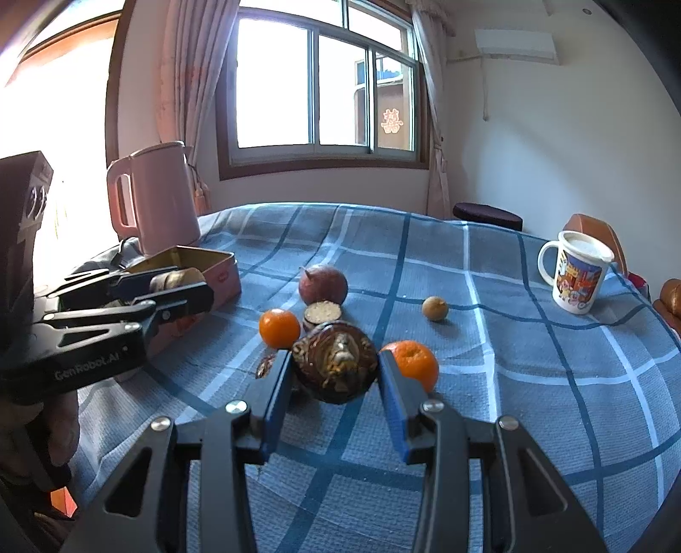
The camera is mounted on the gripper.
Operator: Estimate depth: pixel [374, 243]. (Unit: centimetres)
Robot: Pixel [374, 243] sits 41.1 centimetres from the camera.
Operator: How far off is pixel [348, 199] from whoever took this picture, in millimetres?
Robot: From the lens, pixel [348, 199] is about 1681 millimetres away.
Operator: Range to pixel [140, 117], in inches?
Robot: In this image, the depth of pixel [140, 117] is roughly 27.7 inches.
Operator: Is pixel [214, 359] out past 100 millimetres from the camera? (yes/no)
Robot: Yes.
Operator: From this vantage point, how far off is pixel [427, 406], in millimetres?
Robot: Pixel [427, 406] is at a depth of 75 millimetres.
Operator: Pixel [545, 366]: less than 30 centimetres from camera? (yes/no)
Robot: Yes.
